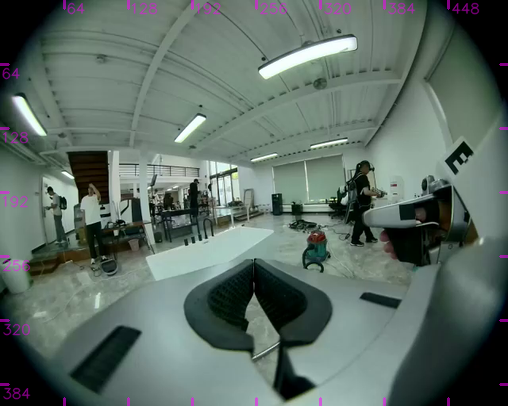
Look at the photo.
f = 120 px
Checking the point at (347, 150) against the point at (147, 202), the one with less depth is the point at (147, 202).
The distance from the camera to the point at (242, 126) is 2.83 m.
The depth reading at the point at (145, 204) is 2.65 m.
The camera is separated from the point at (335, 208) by 4.04 m.
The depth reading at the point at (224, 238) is 1.63 m.
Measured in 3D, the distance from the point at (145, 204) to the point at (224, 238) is 2.79 m.
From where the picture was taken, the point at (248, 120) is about 2.36 m away.
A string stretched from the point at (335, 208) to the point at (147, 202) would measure 6.24 m.
